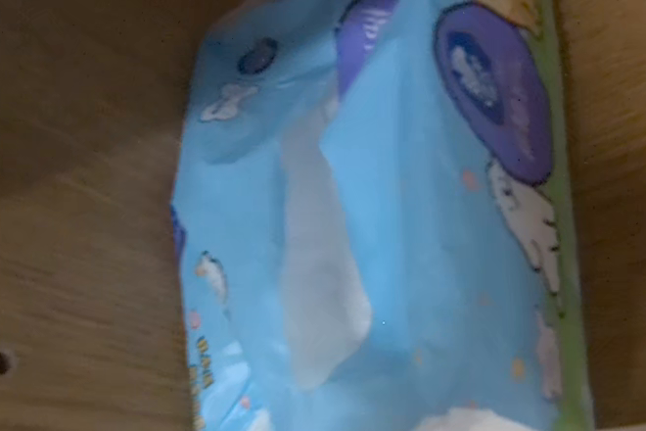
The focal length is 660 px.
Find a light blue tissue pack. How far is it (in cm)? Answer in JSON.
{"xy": [383, 208], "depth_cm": 12.4}
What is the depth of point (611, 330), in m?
0.147
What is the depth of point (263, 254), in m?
0.145
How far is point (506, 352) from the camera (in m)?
0.116
